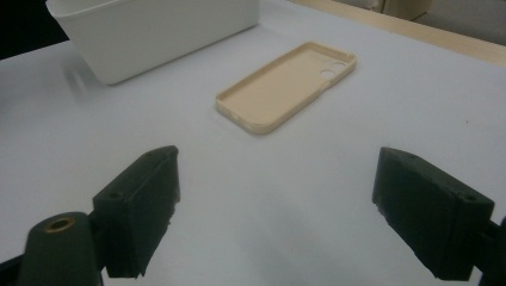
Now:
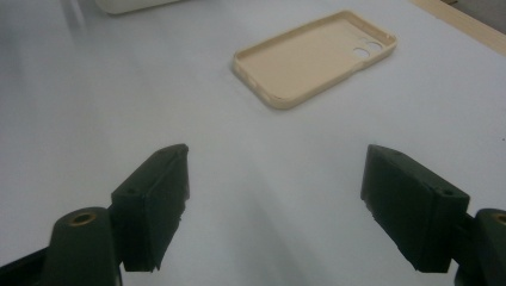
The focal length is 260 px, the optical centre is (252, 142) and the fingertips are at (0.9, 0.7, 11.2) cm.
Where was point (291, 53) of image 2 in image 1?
[266, 85]
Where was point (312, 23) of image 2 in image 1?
[280, 57]
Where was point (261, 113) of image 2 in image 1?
[246, 141]
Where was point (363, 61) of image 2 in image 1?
[328, 80]
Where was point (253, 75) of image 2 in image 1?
[234, 110]
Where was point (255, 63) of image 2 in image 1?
[236, 100]
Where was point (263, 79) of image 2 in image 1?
[242, 111]
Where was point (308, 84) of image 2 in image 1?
[284, 108]
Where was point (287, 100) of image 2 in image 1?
[266, 125]
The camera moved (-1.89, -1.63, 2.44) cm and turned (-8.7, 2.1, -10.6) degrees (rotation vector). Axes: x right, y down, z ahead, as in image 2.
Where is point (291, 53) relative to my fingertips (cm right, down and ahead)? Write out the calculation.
In image 1: (266, 85)
Lens distortion: small
With the camera's turn undone = (266, 85) rotated by (8.7, -2.1, 10.6) degrees = (271, 45)
Shift in x = 271 - 291 = -20 px
Pixels from centre = 271 - 252 = 19 px
Depth = (focal length * move right - pixels from centre * move ahead) / shift = (260 * (-1.89) - 19 * 2.44) / (-20) = (-491.4 - 46.36) / (-20) = -537.76 / (-20) = 26.9 cm
Right of the camera = (x - centre x) * depth / focal length = (291 - 252) * 26.9 / 260 = 4.0 cm
Down from the camera = (y - centre y) * depth / focal length = (53 - 142) * 26.9 / 260 = -9.2 cm
Offset = (right, down, depth) - fingertips = (4.0, -9.2, 26.9) - (0.9, 0.7, 11.2) = (3.1, -9.9, 15.7) cm
Between the fingers? no
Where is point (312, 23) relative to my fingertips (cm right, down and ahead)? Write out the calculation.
In image 1: (280, 57)
Lens distortion: small
With the camera's turn undone = (280, 57) rotated by (8.7, -2.1, 10.6) degrees = (292, 18)
Shift in x = 292 - 312 = -20 px
Pixels from centre = 292 - 252 = 40 px
Depth = (focal length * move right - pixels from centre * move ahead) / shift = (260 * (-1.89) - 40 * 2.44) / (-20) = (-491.4 - 97.6) / (-20) = -589 / (-20) = 29.4 cm
Right of the camera = (x - centre x) * depth / focal length = (312 - 252) * 29.4 / 260 = 6.8 cm
Down from the camera = (y - centre y) * depth / focal length = (23 - 142) * 29.4 / 260 = -13.5 cm
Offset = (right, down, depth) - fingertips = (6.8, -13.5, 29.4) - (0.9, 0.7, 11.2) = (5.9, -14.2, 18.2) cm
Between the fingers? no
